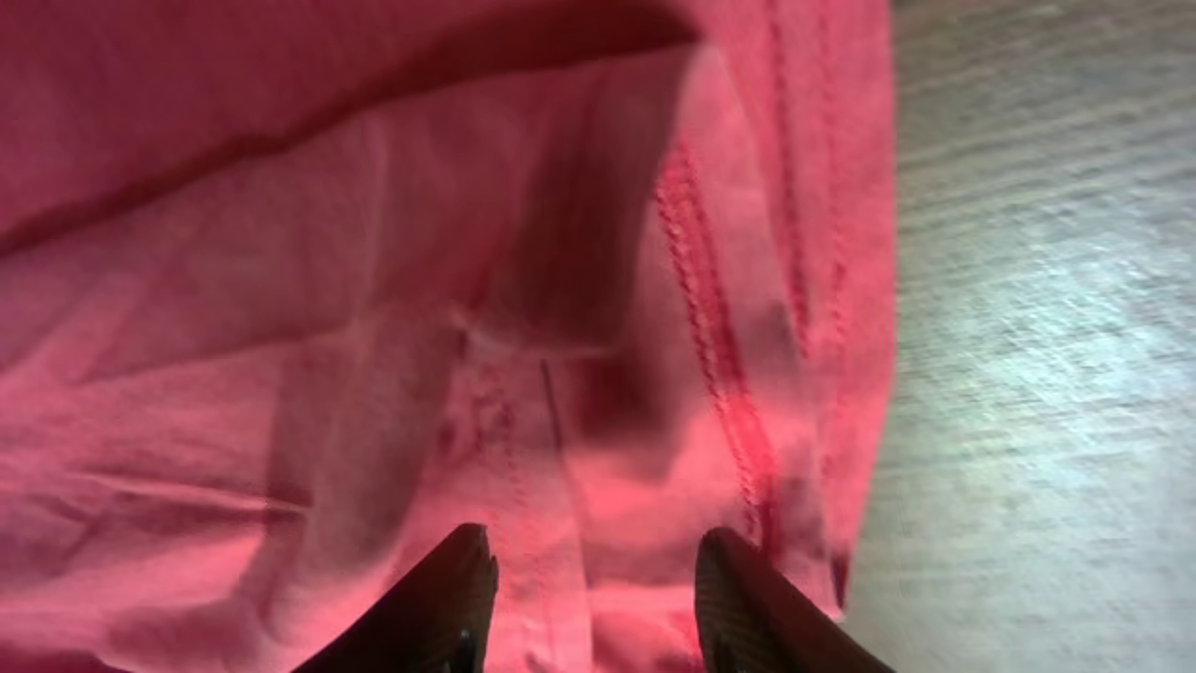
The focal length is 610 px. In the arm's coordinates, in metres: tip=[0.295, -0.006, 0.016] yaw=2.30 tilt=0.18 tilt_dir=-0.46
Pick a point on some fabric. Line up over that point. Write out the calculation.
Fabric: at (445, 253)
Going straight down, the gripper lands at: (612, 462)
Gap right in the image ≈ -0.030 m
Gap up in the image ≈ 0.039 m
Image right, in the arm's axes = (cos(yaw), sin(yaw)) = (cos(2.30), sin(2.30)) = (-0.666, 0.746)
Image up, in the arm's axes = (-sin(yaw), cos(yaw)) = (-0.746, -0.666)
Move = gap right * image right + gap up * image up = -0.030 * (-0.666, 0.746) + 0.039 * (-0.746, -0.666) = (-0.009, -0.048) m
Target = tip + move = (0.295, -0.006) + (-0.009, -0.048) = (0.286, -0.054) m
Distance to move = sqrt((-0.009)^2 + (-0.048)^2) = 0.049 m
Lined up before moving (within 0.02 m)? 0.049 >= 0.02, so no
